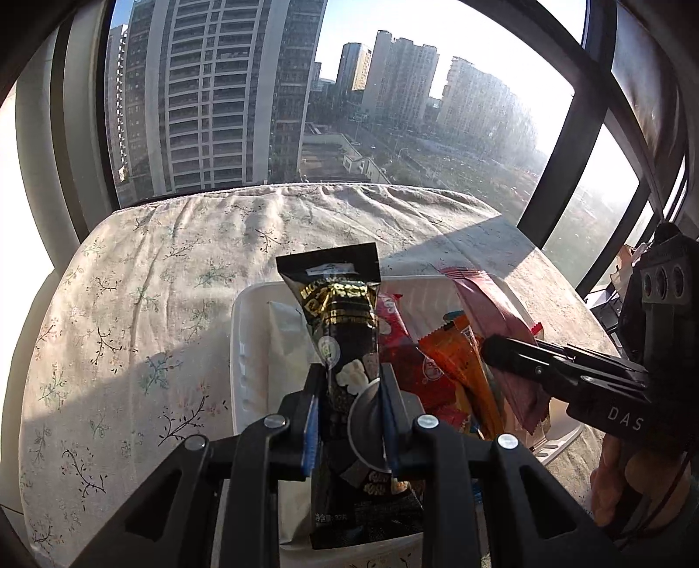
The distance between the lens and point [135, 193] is 15.2in.
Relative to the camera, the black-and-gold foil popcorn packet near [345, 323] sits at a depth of 4.4in.
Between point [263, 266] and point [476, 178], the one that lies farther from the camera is point [476, 178].
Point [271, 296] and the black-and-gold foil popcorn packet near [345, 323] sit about 4.2in from each other.
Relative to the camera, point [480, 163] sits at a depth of 21.2in.
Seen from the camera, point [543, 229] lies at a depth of 25.2in.
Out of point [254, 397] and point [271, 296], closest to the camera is point [254, 397].
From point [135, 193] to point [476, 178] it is 31.0in.
